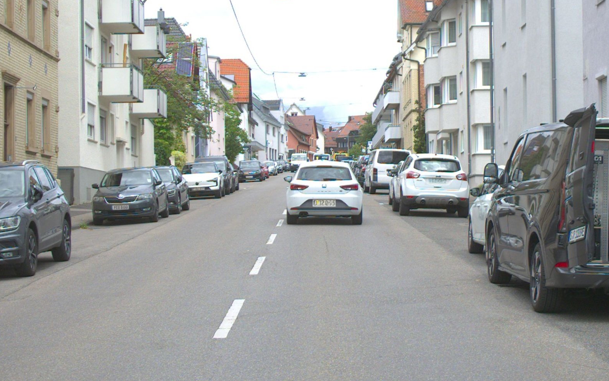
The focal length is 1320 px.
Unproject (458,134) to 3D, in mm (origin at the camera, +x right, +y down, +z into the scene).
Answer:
(7802, -2812, 66782)

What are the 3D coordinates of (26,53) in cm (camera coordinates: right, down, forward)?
(-775, -380, 3691)

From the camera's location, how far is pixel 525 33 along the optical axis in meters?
41.5

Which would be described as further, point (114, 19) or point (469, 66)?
point (469, 66)

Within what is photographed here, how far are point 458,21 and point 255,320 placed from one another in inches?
2056

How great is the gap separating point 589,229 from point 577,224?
52 centimetres

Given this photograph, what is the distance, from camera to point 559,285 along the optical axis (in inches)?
506

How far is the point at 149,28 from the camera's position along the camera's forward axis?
53.2 m

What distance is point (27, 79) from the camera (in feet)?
120

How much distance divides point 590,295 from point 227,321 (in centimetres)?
367

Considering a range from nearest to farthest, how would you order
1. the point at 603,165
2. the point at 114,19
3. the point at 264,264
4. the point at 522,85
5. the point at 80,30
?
1. the point at 603,165
2. the point at 264,264
3. the point at 522,85
4. the point at 80,30
5. the point at 114,19

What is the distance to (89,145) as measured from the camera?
155 feet

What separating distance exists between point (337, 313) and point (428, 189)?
21.9m

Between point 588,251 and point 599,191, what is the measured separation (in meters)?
0.59

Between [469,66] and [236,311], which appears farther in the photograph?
[469,66]

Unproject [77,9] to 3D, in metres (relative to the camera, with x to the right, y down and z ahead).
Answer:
(-8.09, -6.41, 47.15)

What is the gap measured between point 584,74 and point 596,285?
81.5 feet

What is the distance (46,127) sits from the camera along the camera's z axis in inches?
1560

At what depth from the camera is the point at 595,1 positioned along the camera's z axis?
120 feet

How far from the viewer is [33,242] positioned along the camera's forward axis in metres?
18.2

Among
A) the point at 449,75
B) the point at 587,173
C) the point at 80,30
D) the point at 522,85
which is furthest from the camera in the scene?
the point at 449,75

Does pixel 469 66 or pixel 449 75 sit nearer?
pixel 469 66

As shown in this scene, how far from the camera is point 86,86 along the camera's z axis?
47171 mm
